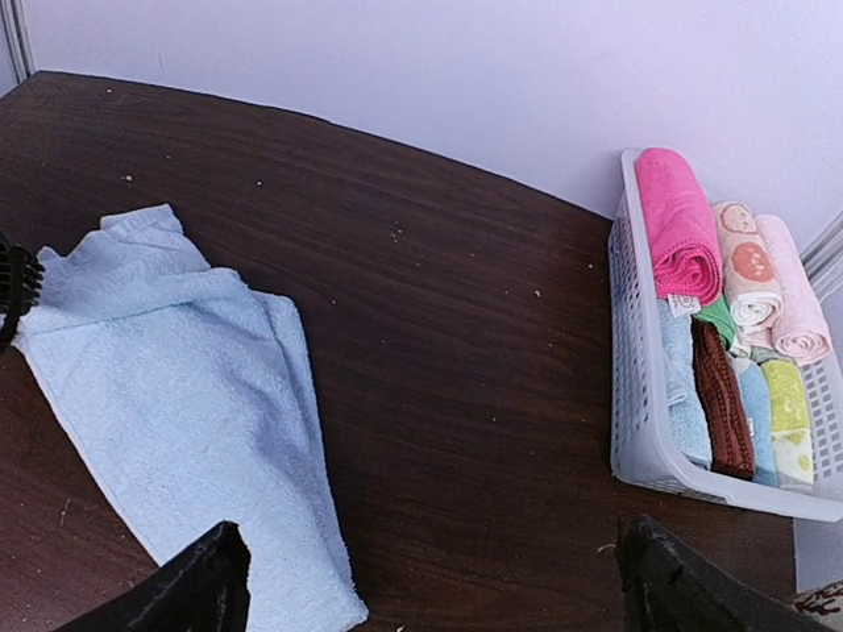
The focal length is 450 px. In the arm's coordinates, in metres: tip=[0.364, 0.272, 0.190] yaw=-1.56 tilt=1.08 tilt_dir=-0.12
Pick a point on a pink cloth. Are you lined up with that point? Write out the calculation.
Pink cloth: at (800, 329)
Spot straight below the gripper: (367, 583)
Error right in the image ≈ 0.364 m
Error up in the image ≈ 0.160 m
Image right, in the arm's axes = (cos(yaw), sin(yaw)) = (cos(-1.56), sin(-1.56)) = (0.011, -1.000)
Image up, in the arm's axes = (-sin(yaw), cos(yaw)) = (1.000, 0.011)
Move = error right × image right + error up × image up = 0.364 × (0.011, -1.000) + 0.160 × (1.000, 0.011) = (0.164, -0.362) m
Target = tip + move = (0.364, 0.272) + (0.164, -0.362) = (0.528, -0.090) m
Distance to move = √(0.164² + (-0.362)²) = 0.397 m
Lined up (within 0.02 m)? 0.397 ≥ 0.02, so no
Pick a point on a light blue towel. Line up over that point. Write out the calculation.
Light blue towel: at (689, 424)
Spot straight below the gripper: (367, 583)
Error right in the image ≈ 0.194 m
Error up in the image ≈ 0.080 m
Image right, in the arm's axes = (cos(yaw), sin(yaw)) = (cos(-1.56), sin(-1.56)) = (0.011, -1.000)
Image up, in the arm's axes = (-sin(yaw), cos(yaw)) = (1.000, 0.011)
Move = error right × image right + error up × image up = 0.194 × (0.011, -1.000) + 0.080 × (1.000, 0.011) = (0.082, -0.193) m
Target = tip + move = (0.364, 0.272) + (0.082, -0.193) = (0.446, 0.079) m
Distance to move = √(0.082² + (-0.193)²) = 0.210 m
Lined up already (within 0.02 m)? 0.210 ≥ 0.02, so no
